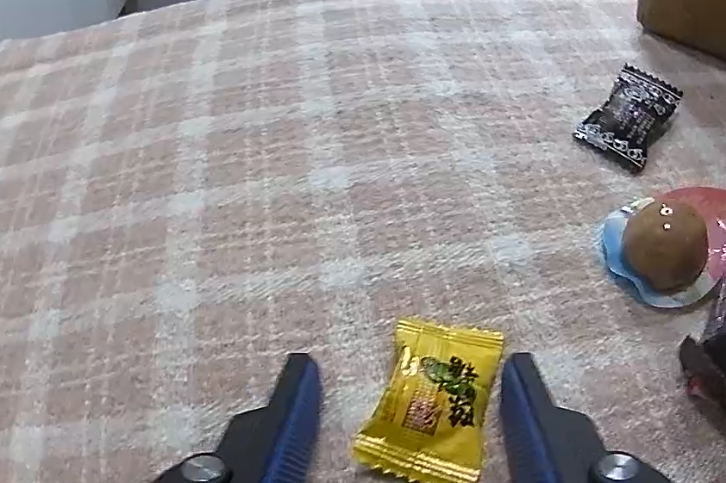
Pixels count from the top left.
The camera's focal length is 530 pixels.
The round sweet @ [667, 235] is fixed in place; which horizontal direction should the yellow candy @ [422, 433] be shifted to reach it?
right
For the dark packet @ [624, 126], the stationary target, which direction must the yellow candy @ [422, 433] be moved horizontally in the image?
right
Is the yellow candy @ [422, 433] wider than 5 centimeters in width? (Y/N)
N
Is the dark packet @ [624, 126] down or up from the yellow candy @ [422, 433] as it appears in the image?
up
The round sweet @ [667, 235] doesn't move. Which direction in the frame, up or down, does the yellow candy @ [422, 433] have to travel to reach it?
up
